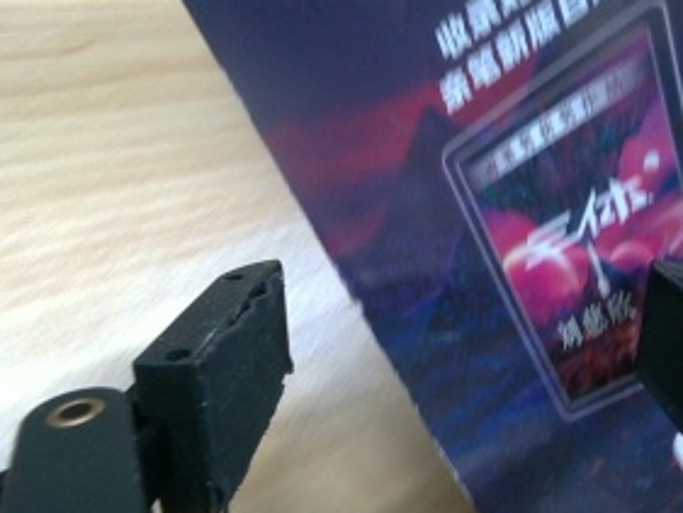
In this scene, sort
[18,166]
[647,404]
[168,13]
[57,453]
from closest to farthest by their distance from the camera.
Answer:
[57,453], [647,404], [18,166], [168,13]

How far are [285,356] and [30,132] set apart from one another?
9.4 cm

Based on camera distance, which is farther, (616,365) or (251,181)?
(251,181)

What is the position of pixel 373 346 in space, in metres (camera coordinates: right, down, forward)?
(0.008, 0.022, 0.130)

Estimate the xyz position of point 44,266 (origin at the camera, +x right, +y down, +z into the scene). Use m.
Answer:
(-0.064, 0.002, 0.125)

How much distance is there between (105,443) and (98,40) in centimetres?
15.5

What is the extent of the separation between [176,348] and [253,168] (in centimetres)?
9.6

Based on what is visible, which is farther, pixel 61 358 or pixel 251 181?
pixel 251 181

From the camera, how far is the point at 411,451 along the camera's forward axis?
0.116 meters

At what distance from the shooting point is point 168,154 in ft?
0.504

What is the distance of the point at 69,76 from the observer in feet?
0.534

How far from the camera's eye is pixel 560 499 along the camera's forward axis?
102 millimetres

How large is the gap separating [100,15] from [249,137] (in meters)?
0.068

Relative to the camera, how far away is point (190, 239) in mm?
138

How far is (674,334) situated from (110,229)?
12.3 centimetres

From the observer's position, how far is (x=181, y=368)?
0.066m

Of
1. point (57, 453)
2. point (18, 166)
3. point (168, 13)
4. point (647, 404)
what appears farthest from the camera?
point (168, 13)

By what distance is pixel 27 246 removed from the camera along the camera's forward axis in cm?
12.7

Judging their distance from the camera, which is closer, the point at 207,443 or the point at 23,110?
the point at 207,443

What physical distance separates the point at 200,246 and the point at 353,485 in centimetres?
6.8

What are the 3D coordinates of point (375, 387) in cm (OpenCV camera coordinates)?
(0.8, 3.1, 12.4)

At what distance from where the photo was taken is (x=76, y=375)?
0.112m

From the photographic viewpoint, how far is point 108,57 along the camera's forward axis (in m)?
0.172
